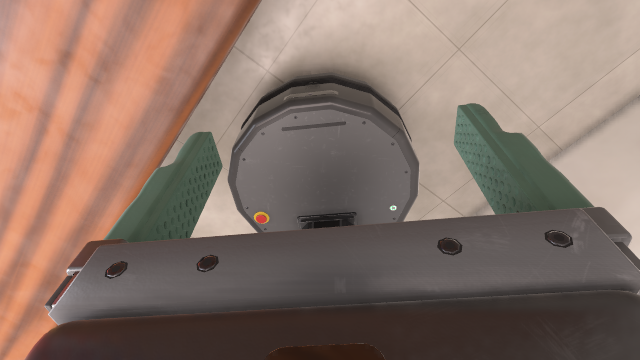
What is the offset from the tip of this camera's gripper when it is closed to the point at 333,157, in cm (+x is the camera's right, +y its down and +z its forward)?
(3.0, -4.1, 77.6)

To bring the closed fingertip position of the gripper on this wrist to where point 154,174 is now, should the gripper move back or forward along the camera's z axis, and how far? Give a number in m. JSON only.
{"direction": "back", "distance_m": 0.029}

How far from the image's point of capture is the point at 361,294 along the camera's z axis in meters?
0.063

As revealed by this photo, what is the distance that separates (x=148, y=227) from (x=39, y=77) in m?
0.321

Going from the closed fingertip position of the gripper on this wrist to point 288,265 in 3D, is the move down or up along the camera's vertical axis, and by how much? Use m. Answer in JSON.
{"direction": "down", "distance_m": 0.037}

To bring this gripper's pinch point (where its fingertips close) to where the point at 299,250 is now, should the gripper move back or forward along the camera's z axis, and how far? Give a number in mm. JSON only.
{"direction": "back", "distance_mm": 88}

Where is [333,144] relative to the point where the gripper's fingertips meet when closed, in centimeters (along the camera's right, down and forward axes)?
(3.0, -7.4, 75.3)

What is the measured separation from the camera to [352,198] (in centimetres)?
101.8

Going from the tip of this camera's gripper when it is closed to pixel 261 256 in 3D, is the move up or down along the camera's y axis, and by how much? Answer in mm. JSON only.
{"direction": "down", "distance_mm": 36}

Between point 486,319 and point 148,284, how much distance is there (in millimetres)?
64

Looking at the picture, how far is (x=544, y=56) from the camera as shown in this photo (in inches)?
39.85

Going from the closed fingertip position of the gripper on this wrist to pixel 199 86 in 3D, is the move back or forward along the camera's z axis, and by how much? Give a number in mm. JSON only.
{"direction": "forward", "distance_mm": 168}

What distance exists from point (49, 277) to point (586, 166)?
1.366m

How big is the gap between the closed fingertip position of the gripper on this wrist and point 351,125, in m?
0.733

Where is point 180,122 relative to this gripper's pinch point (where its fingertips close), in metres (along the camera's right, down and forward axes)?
(-0.148, -0.039, 0.192)

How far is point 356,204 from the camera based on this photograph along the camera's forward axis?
1030mm

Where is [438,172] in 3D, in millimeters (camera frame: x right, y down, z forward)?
(427, -27, 1255)

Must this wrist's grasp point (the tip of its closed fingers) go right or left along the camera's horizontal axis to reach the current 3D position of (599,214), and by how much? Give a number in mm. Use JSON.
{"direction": "right", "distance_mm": 64}

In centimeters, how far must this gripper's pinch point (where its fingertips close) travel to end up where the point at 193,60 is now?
21.0

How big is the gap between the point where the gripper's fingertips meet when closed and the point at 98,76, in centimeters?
27.6
